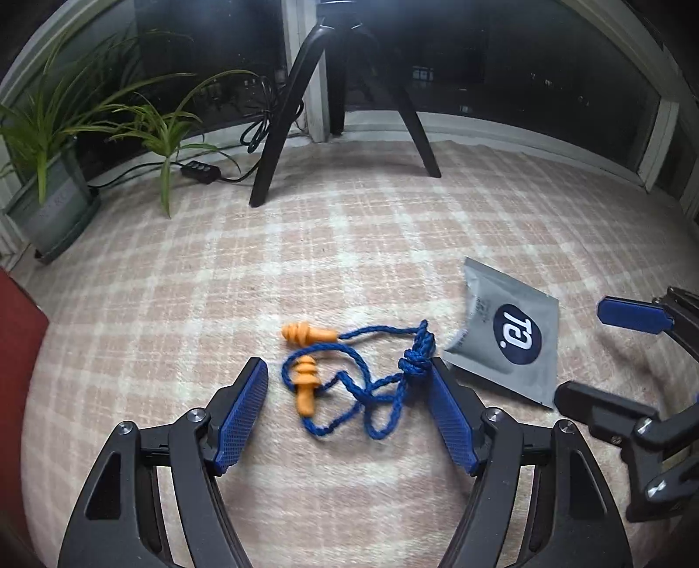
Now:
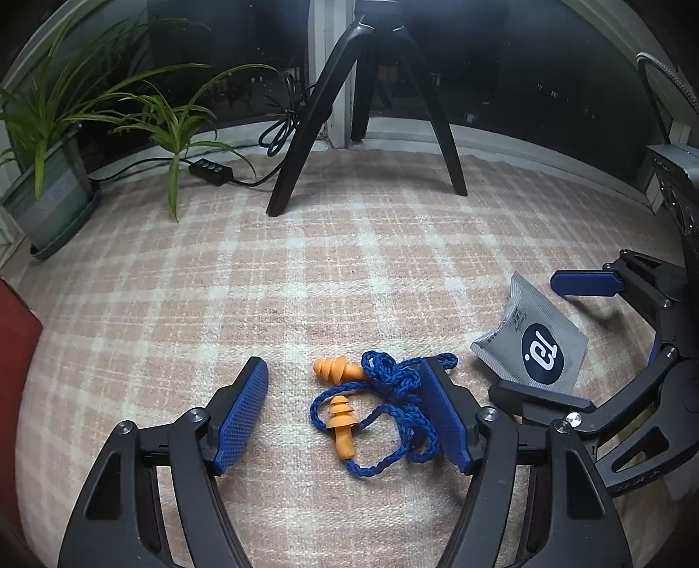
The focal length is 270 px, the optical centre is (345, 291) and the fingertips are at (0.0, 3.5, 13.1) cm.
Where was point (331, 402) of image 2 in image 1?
[297, 362]
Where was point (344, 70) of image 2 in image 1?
[309, 69]
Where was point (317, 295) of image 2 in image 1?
[290, 271]
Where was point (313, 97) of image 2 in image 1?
[283, 96]
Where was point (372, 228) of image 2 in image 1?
[344, 212]
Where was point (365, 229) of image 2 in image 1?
[337, 212]
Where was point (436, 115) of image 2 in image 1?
[402, 104]
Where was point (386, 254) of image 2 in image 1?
[356, 232]
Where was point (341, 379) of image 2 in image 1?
[306, 340]
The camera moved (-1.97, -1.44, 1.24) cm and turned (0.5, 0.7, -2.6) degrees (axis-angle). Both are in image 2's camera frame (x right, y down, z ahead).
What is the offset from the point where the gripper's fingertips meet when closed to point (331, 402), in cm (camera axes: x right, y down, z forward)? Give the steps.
In image 1: (297, 362)
Lens distortion: small
With the camera's turn undone = (297, 362) rotated by (-0.5, -0.7, 2.6) degrees = (290, 362)
Parallax in x = 290 - 331 = -41 px
Pixels from centre = 290 - 345 = -55 px
Depth = (focal length * move right - pixels from centre * move ahead) / parallax = (270 * (-1.97) - (-55) * 1.24) / (-41) = (-531.9 - (-68.2)) / (-41) = -463.7 / (-41) = 11.3 cm
Right of the camera ≈ -0.6 cm
Down from the camera ≈ 5.0 cm
From the fingertips = (right, down, depth) - fingertips = (-0.6, 5.0, 11.3) - (0.0, 3.5, 13.1) = (-0.6, 1.5, -1.8) cm
Is that point where the fingertips would close? yes
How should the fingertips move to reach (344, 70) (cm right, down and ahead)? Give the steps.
In image 1: (309, 69)
Lens distortion: too large to triangulate
Depth by eye ≈ 13.4 cm
Right of the camera ≈ -0.1 cm
Down from the camera ≈ -14.6 cm
From the fingertips = (right, down, depth) - fingertips = (-0.1, -14.6, 13.4) - (0.0, 3.5, 13.1) = (-0.1, -18.1, 0.3) cm
Is that point where the fingertips would close? no
